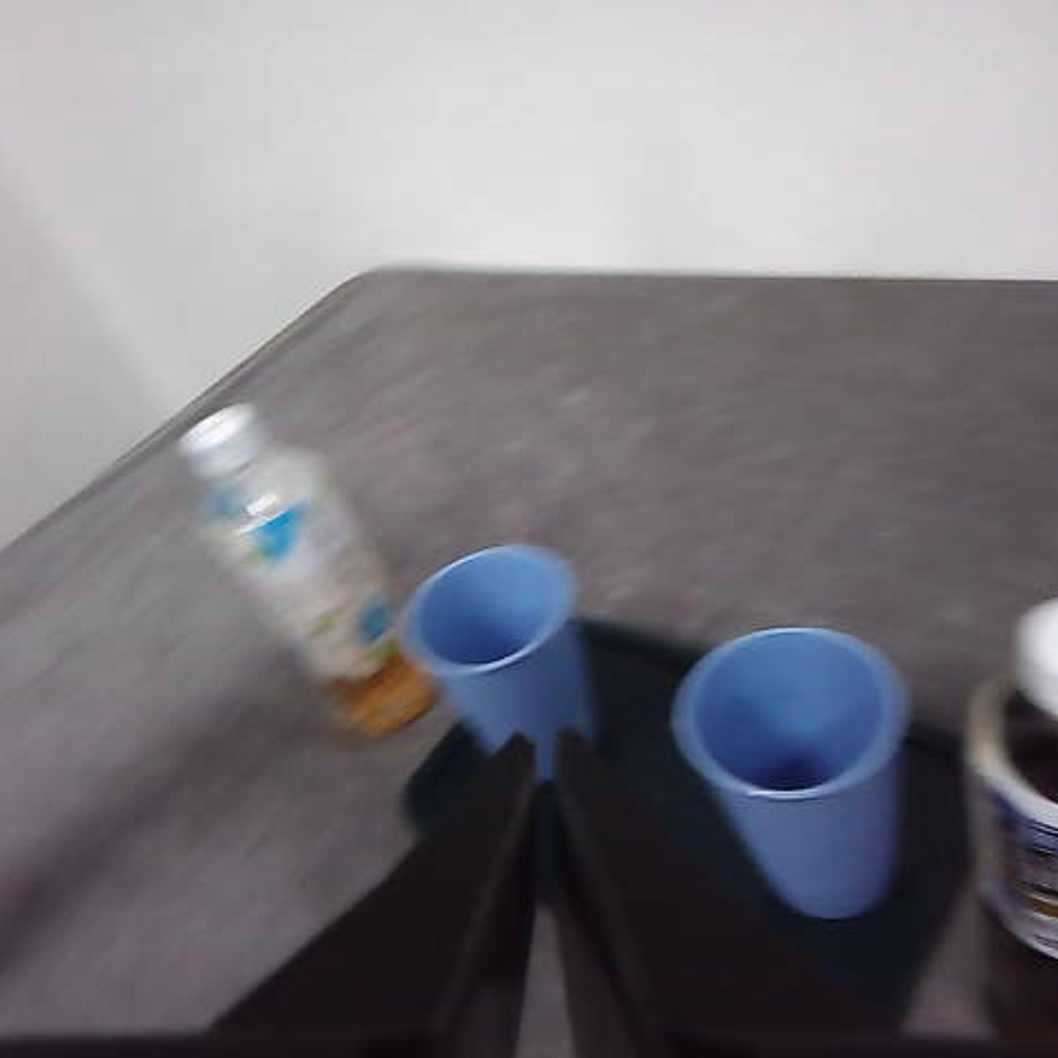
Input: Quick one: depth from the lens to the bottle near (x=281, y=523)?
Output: Roughly 47.3cm.
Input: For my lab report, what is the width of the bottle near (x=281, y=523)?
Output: Roughly 6.3cm.
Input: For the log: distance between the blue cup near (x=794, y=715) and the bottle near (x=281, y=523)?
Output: Roughly 25.2cm.
